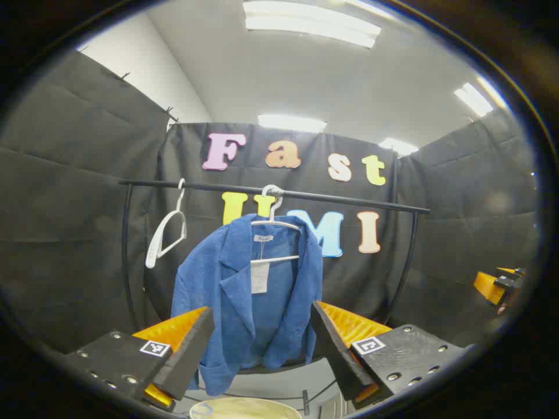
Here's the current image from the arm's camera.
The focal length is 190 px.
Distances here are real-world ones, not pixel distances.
The distance of the point at 328,258 from the point at 321,117 is about 295.2 centimetres.
The estimated depth of the point at 321,117 from the camera is 294.2 centimetres.
In the depth comparison of the point at 106,199 and the point at 323,124, the closer one is the point at 106,199.
Along the camera's viewing axis, the point at 263,89 is 229.1 centimetres out.
